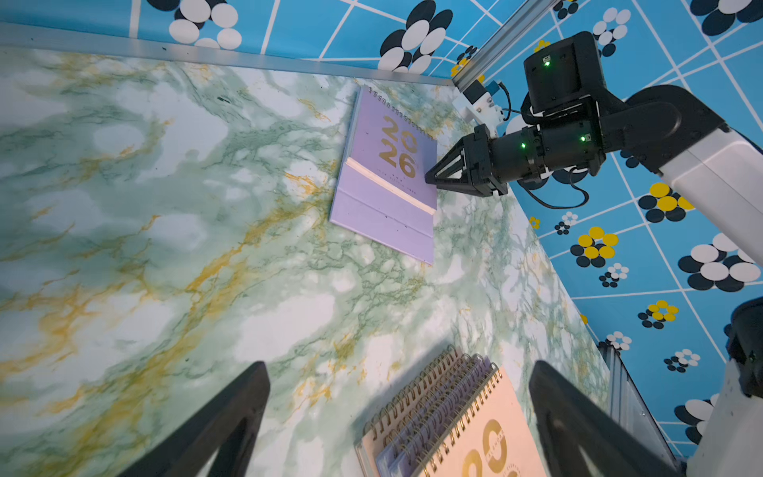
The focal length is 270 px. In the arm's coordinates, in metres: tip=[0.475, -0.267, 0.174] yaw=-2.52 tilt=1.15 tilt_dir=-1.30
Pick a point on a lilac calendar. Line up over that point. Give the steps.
Lilac calendar: at (385, 201)
Spot straight below the gripper: (266, 389)
Gap right in the image ≈ 0.097 m
Gap up in the image ≈ 0.201 m
Image right, in the arm's axes = (cos(yaw), sin(yaw)) = (cos(-2.52), sin(-2.52)) = (-0.813, -0.582)
Image up, in the arm's axes = (-sin(yaw), cos(yaw)) = (0.582, -0.813)
Move = gap right × image right + gap up × image up = 0.097 × (-0.813, -0.582) + 0.201 × (0.582, -0.813) = (0.038, -0.220) m
Target = tip + move = (0.475, -0.267) + (0.038, -0.220) = (0.513, -0.487) m
Distance to move = √(0.038² + (-0.220)²) = 0.223 m
Lined up already (within 0.02 m)? 0.223 ≥ 0.02, so no
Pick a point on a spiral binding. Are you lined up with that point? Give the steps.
Spiral binding: at (377, 95)
Spot straight below the gripper: (266, 389)
Gap right in the image ≈ 0.070 m
Gap up in the image ≈ 0.377 m
Image right, in the arm's axes = (cos(yaw), sin(yaw)) = (cos(-2.52), sin(-2.52)) = (-0.813, -0.582)
Image up, in the arm's axes = (-sin(yaw), cos(yaw)) = (0.582, -0.813)
Move = gap right × image right + gap up × image up = 0.070 × (-0.813, -0.582) + 0.377 × (0.582, -0.813) = (0.163, -0.347) m
Target = tip + move = (0.475, -0.267) + (0.163, -0.347) = (0.638, -0.614) m
Distance to move = √(0.163² + (-0.347)²) = 0.383 m
Lined up (within 0.02 m)? 0.383 ≥ 0.02, so no
